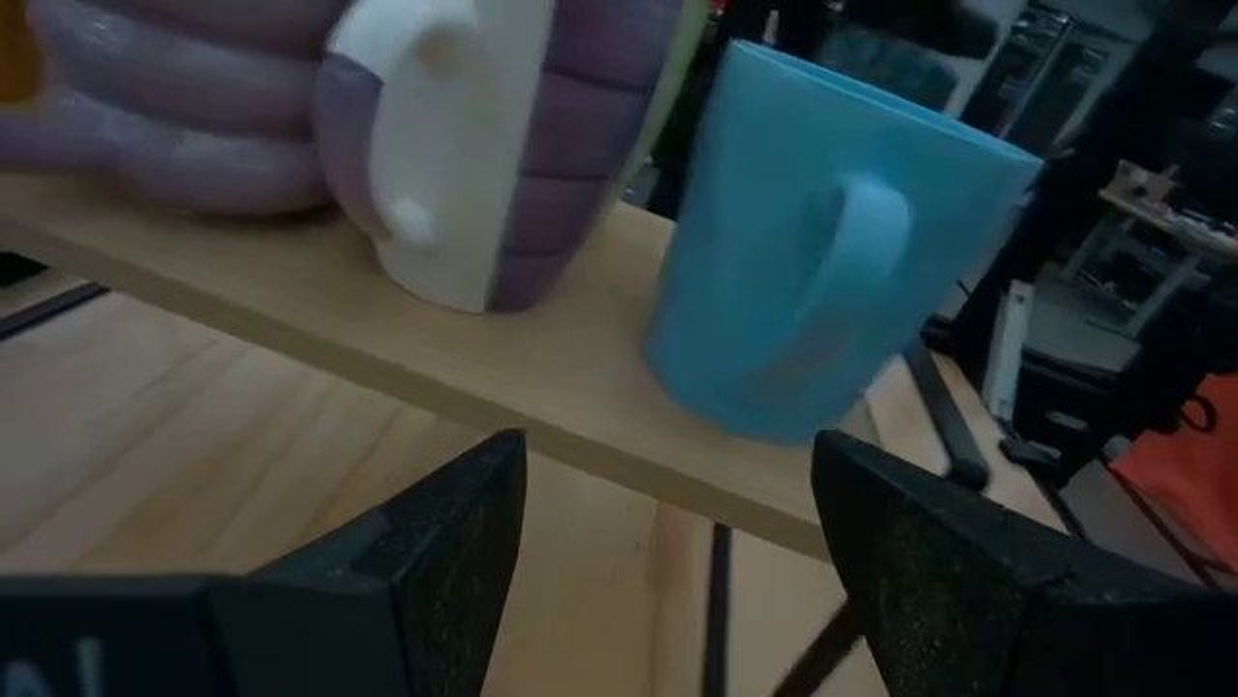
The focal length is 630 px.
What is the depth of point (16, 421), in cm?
27.2
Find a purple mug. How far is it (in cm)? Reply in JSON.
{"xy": [484, 134], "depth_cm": 15.8}
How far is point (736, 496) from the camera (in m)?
0.168
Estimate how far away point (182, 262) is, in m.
0.172
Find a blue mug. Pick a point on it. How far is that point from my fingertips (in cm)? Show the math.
Where the fingertips would meet: pixel (681, 464), depth: about 11.0 cm
Blue mug: pixel (832, 252), depth: about 12.4 cm
Ahead = object depth - fingertip depth = 12.4 - 11.0 = 1.4 cm
Right of the fingertips: about 3.1 cm
Down from the fingertips: about -3.9 cm
Total distance = sqrt(ahead^2 + right^2 + down^2) = sqrt(1.4^2 + 3.1^2 + (-3.9)^2) = 5.2 cm
